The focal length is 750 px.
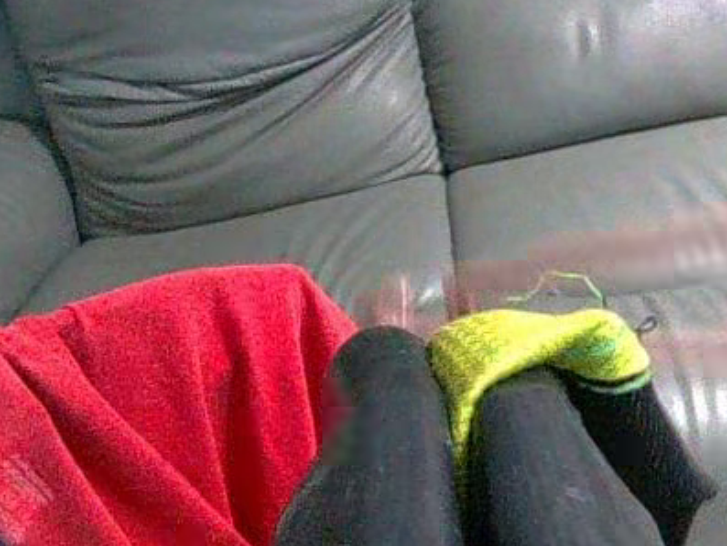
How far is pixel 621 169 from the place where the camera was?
0.853 meters

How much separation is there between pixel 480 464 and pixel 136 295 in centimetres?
28.5

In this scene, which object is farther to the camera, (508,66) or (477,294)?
(508,66)

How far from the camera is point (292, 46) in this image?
93.4cm

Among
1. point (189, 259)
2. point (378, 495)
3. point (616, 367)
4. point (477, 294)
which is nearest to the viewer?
point (378, 495)

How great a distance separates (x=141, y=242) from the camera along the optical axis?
0.969 m

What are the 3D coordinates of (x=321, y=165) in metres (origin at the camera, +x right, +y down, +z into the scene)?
(-0.053, -0.135, 0.958)

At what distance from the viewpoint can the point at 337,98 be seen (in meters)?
0.958

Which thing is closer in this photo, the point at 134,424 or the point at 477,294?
the point at 134,424

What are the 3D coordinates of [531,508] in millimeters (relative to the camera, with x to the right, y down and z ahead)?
(14, 20, 61)

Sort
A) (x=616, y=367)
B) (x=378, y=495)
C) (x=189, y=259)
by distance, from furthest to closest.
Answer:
(x=189, y=259)
(x=616, y=367)
(x=378, y=495)

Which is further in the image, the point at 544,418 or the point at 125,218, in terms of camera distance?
the point at 125,218

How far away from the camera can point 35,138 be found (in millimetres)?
1021

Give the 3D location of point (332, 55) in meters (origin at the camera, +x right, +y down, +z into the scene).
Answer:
(-0.039, -0.271, 0.952)

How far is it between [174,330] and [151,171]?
0.661 m

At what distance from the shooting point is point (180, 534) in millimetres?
346

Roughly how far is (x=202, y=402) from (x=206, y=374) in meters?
0.014

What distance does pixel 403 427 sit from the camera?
0.070m

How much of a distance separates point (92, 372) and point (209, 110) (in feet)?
2.209

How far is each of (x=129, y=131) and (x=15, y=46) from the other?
20.0 centimetres

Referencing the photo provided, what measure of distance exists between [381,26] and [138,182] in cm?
37.0

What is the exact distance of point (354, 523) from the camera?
6.0 cm

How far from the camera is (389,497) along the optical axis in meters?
0.061
